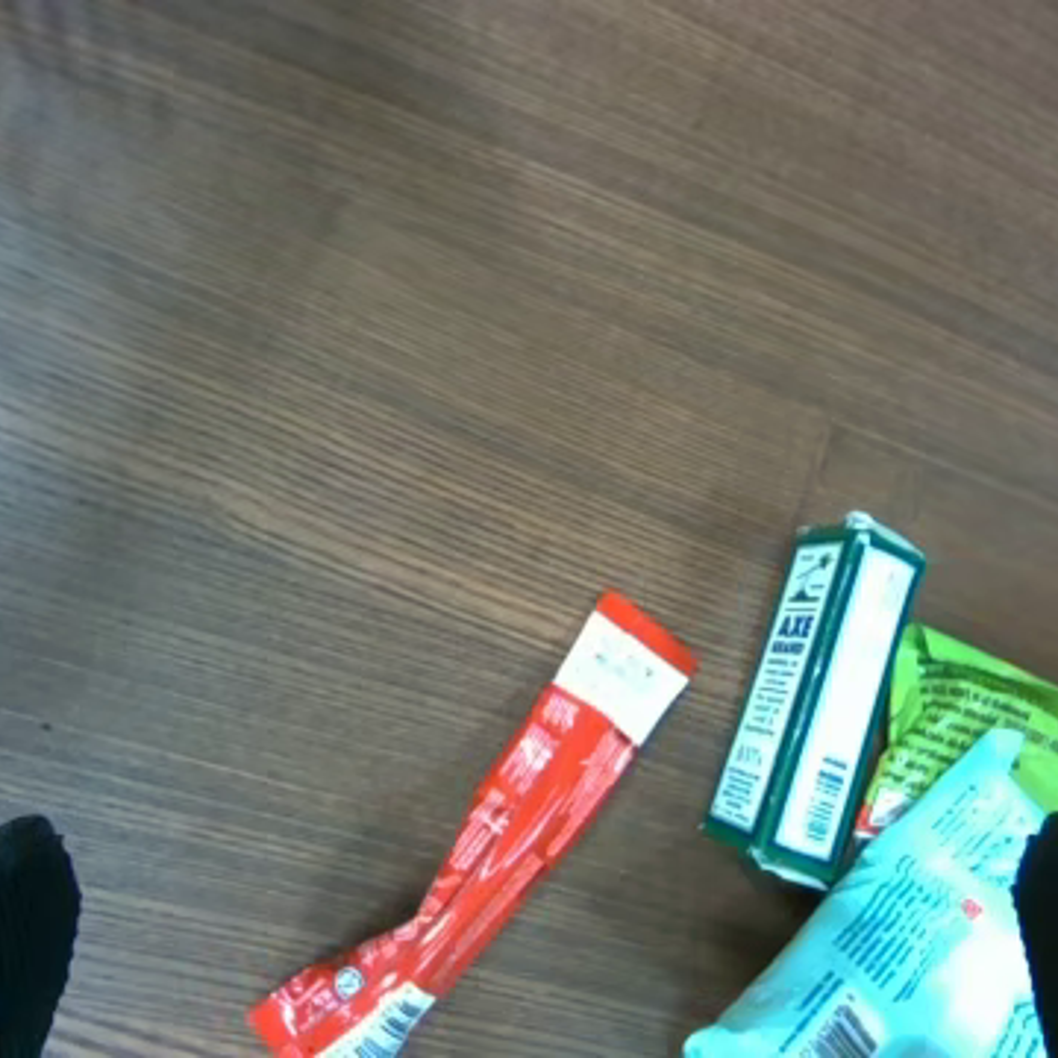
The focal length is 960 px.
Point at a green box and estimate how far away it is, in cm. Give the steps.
Position in the image: (815, 718)
Edge pixels: (767, 867), (879, 523)
Apparent size = sqrt((879 - 767)**2 + (867 - 523)**2) = 362 px
Real size ~ 9.7 cm
Distance from the camera = focal length * real size / apparent size = 960 * 9.7 / 362 = 25.7 cm
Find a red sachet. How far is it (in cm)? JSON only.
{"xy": [351, 1003], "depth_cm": 23.7}
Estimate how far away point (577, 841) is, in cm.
26.7
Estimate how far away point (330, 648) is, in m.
0.255
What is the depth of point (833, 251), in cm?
31.1
